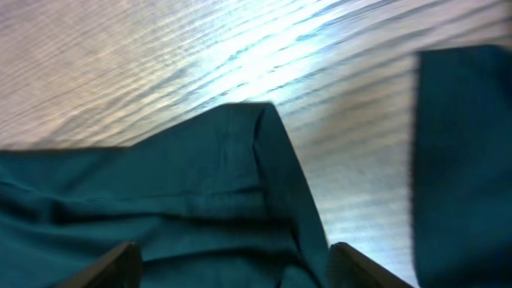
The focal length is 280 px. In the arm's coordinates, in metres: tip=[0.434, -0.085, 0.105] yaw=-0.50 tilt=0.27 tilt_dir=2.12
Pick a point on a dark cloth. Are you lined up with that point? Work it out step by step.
Dark cloth: pixel (463, 136)
Going straight down, the gripper lands at: (270, 160)
Offset right in the image ≈ 0.112 m
Offset up in the image ≈ 0.025 m
Image right, in the arm's axes = (cos(yaw), sin(yaw)) = (cos(-0.50), sin(-0.50)) = (0.878, -0.479)
Image up, in the arm's axes = (-sin(yaw), cos(yaw)) = (0.479, 0.878)
Move = offset right × image right + offset up × image up = 0.112 × (0.878, -0.479) + 0.025 × (0.479, 0.878) = (0.110, -0.032) m
New position = tip + move = (0.434, -0.085) + (0.110, -0.032) = (0.544, -0.117) m
Length of the move = √(0.110² + (-0.032)²) = 0.115 m
Lined up (within 0.02 m)? 0.115 ≥ 0.02, so no
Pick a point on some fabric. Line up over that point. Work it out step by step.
Fabric: pixel (198, 193)
Going straight down, the gripper lands at: (270, 160)
Offset right in the image ≈ -0.054 m
Offset up in the image ≈ -0.032 m
Image right, in the arm's axes = (cos(yaw), sin(yaw)) = (cos(-0.50), sin(-0.50)) = (0.878, -0.479)
Image up, in the arm's axes = (-sin(yaw), cos(yaw)) = (0.479, 0.878)
Move = offset right × image right + offset up × image up = -0.054 × (0.878, -0.479) + (-0.032) × (0.479, 0.878) = (-0.063, -0.002) m
New position = tip + move = (0.434, -0.085) + (-0.063, -0.002) = (0.371, -0.087) m
Length of the move = √((-0.063)² + (-0.002)²) = 0.063 m
Lined up already (within 0.02 m)? 0.063 ≥ 0.02, so no
